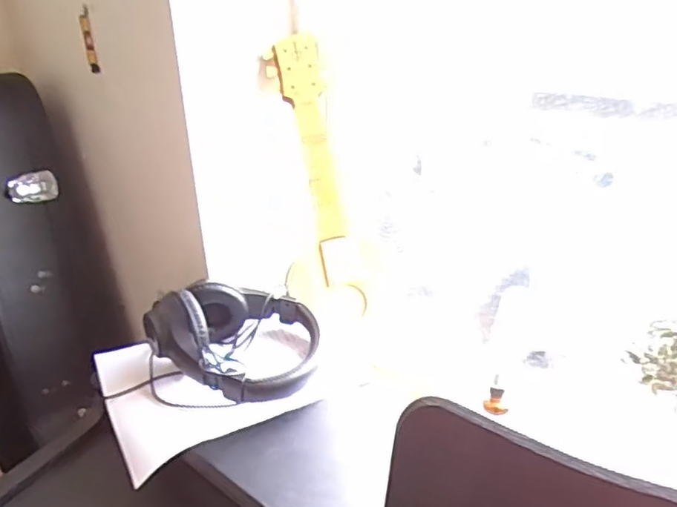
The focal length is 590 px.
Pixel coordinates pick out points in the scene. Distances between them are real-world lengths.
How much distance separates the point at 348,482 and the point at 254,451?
0.10 m

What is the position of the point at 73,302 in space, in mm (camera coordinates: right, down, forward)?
(-443, 81, 987)

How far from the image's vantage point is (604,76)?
4.288 ft

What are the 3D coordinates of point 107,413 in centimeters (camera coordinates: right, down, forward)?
(-25.2, 17.5, 64.1)

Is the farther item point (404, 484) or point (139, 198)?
point (139, 198)

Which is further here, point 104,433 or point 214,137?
point 214,137

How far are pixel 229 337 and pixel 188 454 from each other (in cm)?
18.6

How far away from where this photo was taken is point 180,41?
71.4 cm

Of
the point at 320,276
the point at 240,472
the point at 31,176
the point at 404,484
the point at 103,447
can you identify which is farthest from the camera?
the point at 31,176

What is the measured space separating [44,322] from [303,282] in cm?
47.3

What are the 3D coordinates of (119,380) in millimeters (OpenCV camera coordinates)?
(-246, 143, 664)

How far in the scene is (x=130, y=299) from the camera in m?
1.00

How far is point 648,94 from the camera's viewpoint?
1320mm

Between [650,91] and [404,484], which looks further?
[650,91]

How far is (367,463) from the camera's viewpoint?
530mm

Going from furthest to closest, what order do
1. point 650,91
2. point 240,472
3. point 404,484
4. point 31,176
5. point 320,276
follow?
point 650,91, point 31,176, point 320,276, point 240,472, point 404,484

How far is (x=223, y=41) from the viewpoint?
76.2cm

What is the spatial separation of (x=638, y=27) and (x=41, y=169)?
48.92 inches

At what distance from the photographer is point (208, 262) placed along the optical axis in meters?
0.82

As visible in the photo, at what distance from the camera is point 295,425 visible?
594 millimetres

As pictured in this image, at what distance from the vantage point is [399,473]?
0.46 metres

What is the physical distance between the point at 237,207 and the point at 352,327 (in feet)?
0.78

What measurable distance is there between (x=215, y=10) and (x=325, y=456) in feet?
1.82
